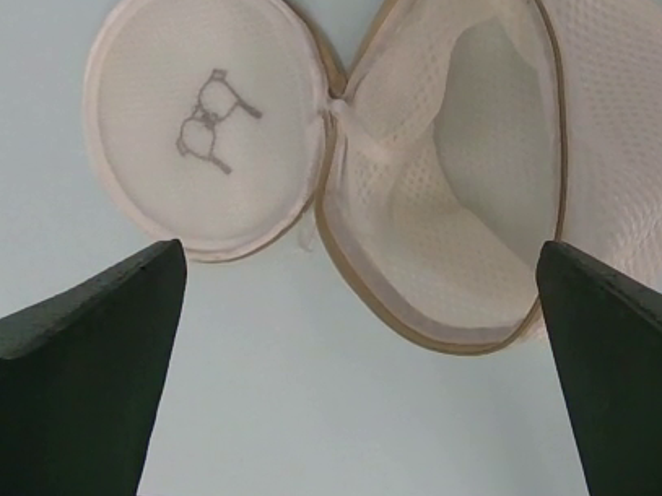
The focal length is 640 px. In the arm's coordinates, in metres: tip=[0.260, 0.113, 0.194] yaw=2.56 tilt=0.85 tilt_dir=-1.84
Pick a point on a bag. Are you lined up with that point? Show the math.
Bag: at (488, 161)
Where the gripper would land if it went straight down: (483, 186)
Offset right in the picture: about 0.003 m
Offset up in the picture: about 0.012 m
Picture right, in the arm's axes = (cos(yaw), sin(yaw)) = (cos(2.56), sin(2.56)) = (-0.836, 0.549)
Picture up, in the arm's axes = (-sin(yaw), cos(yaw)) = (-0.549, -0.836)
Move = offset right * picture right + offset up * picture up = 0.003 * (-0.836, 0.549) + 0.012 * (-0.549, -0.836) = (-0.009, -0.008) m
Goal = tip + move = (0.260, 0.113) + (-0.009, -0.008) = (0.251, 0.105) m
Distance to move = sqrt((-0.009)^2 + (-0.008)^2) = 0.012 m
Lined up (within 0.02 m)? 0.012 < 0.02, so yes
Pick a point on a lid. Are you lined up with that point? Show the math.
Lid: at (204, 113)
Where the gripper would land if it went straight down: (483, 186)
Offset right in the picture: about -0.157 m
Offset up in the picture: about 0.038 m
Picture right, in the arm's axes = (cos(yaw), sin(yaw)) = (cos(2.56), sin(2.56)) = (-0.836, 0.549)
Picture up, in the arm's axes = (-sin(yaw), cos(yaw)) = (-0.549, -0.836)
Move = offset right * picture right + offset up * picture up = -0.157 * (-0.836, 0.549) + 0.038 * (-0.549, -0.836) = (0.110, -0.118) m
Goal = tip + move = (0.260, 0.113) + (0.110, -0.118) = (0.370, -0.005) m
Distance to move = sqrt(0.110^2 + (-0.118)^2) = 0.161 m
Lined up (within 0.02 m)? 0.161 >= 0.02, so no
